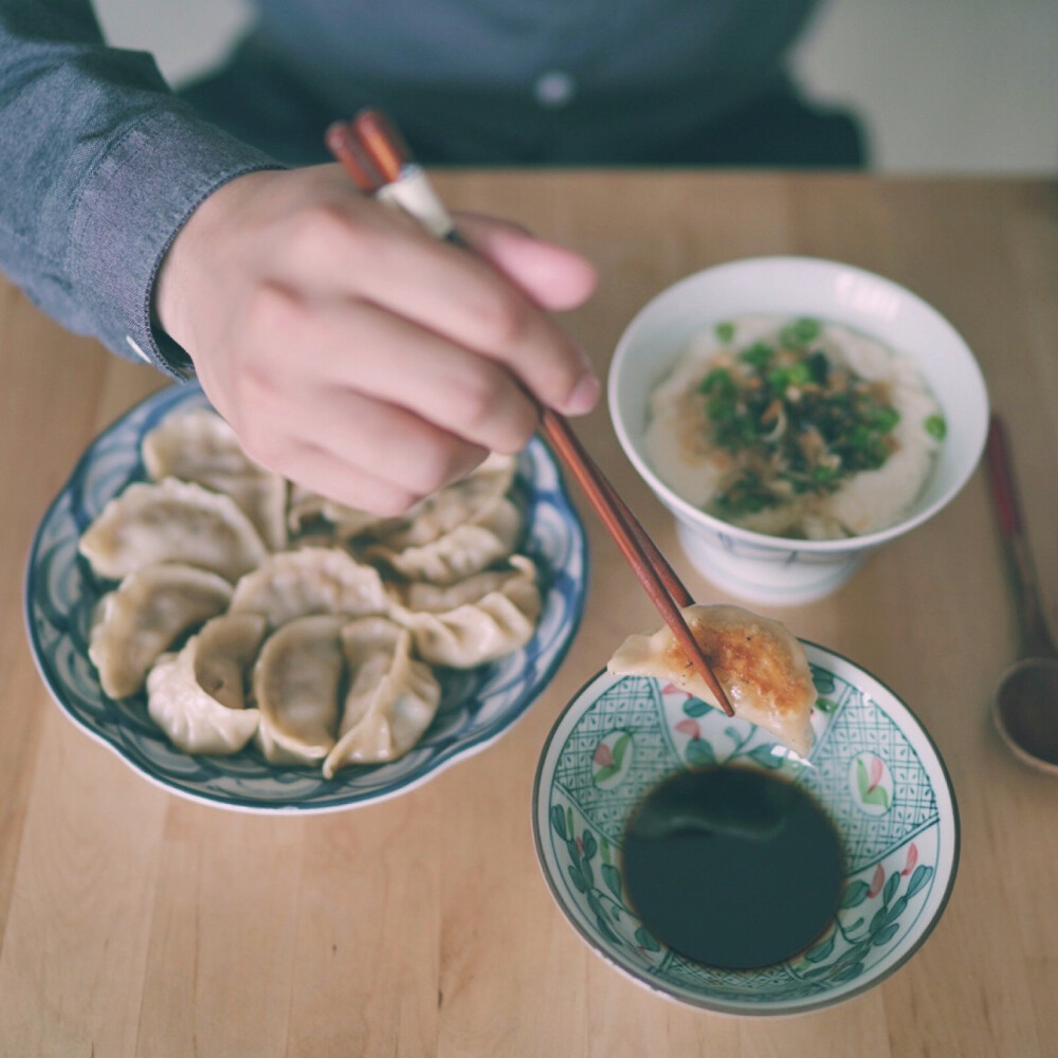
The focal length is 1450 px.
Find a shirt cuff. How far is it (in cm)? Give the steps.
Pixel: (146, 221)
Edge pixels: (106, 344), (186, 109)
Size in pixels = sqrt((186 - 106)^2 + (344 - 109)^2) = 248 px
Real size: about 7.8 cm
Distance = focal length * real size / size in pixels = 1450 * 7.8 / 248 = 45.6 cm
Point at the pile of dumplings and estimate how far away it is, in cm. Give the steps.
Pixel: (298, 602)
Edge pixels: (95, 573), (536, 618)
Size in pixels = sqrt((536 - 95)^2 + (618 - 573)^2) = 443 px
Real size: about 16.2 cm
Distance = focal length * real size / size in pixels = 1450 * 16.2 / 443 = 53.0 cm
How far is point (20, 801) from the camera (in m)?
0.51
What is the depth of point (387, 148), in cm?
36.1
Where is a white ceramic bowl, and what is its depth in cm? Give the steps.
Pixel: (837, 773)
Edge pixels: (535, 799), (958, 856)
Size in pixels = sqrt((958 - 535)^2 + (856 - 799)^2) = 427 px
Real size: about 13.3 cm
Distance = focal length * real size / size in pixels = 1450 * 13.3 / 427 = 45.2 cm
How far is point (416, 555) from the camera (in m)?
0.55
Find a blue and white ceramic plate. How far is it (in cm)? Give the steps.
Pixel: (250, 770)
Edge pixels: (25, 618), (559, 664)
Size in pixels = sqrt((559 - 25)^2 + (664 - 618)^2) = 536 px
Real size: about 18.6 cm
Distance = focal length * real size / size in pixels = 1450 * 18.6 / 536 = 50.3 cm
